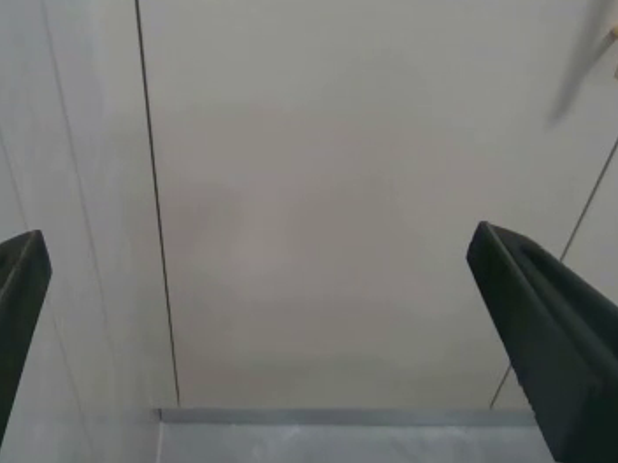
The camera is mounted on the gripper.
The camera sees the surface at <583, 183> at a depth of 55.2 centimetres.
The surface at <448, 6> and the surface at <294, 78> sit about 11.7 centimetres from each other.
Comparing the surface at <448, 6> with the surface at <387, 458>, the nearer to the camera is the surface at <448, 6>.
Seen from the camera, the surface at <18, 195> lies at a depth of 25.3 centimetres.
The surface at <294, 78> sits 44.5 centimetres from the camera.
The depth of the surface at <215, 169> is 48.1 centimetres.
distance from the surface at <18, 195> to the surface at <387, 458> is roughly 67.8 centimetres
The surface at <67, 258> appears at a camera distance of 32.7 centimetres.
